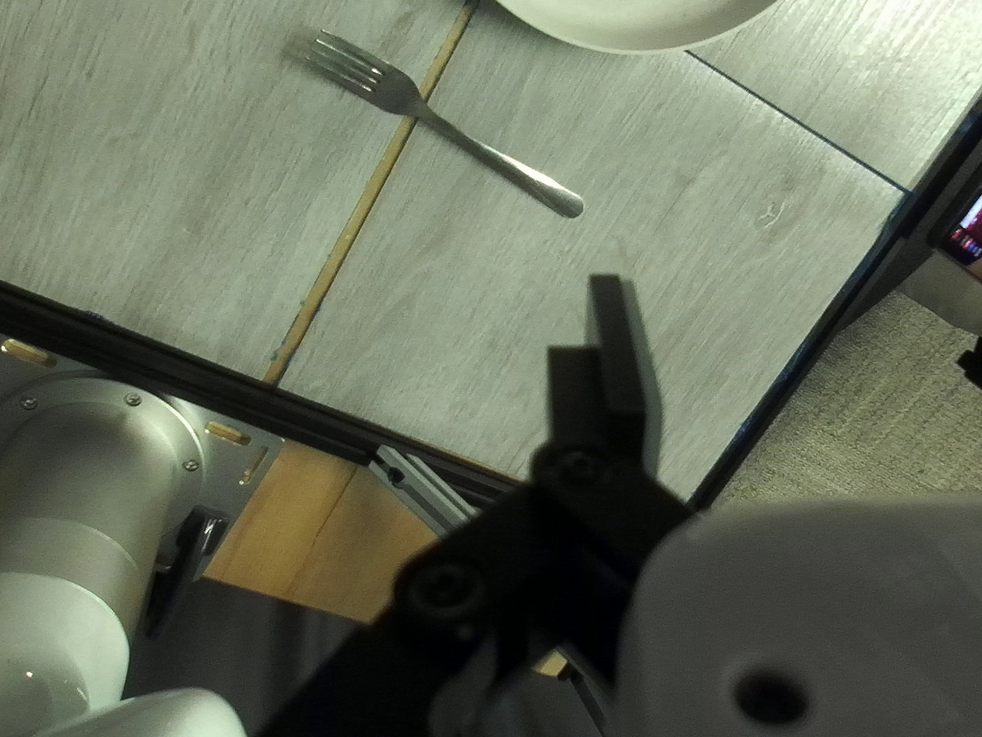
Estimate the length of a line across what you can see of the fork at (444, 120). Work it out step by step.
True size ≈ 17.8 cm
Endpoints: (311, 43), (583, 202)
Size in pixels = √((583 - 311)² + (202 - 43)²) = 315 px
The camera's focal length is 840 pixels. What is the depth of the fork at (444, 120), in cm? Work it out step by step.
Distance = focal length · true size / size in pixels = 840 · 17.8 / 315 = 47.5 cm
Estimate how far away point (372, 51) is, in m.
0.45
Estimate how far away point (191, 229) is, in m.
0.47
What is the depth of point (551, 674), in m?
0.69
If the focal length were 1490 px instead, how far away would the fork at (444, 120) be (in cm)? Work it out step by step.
Distance = focal length · true size / size in pixels = 1490 · 17.8 / 315 = 84.2 cm
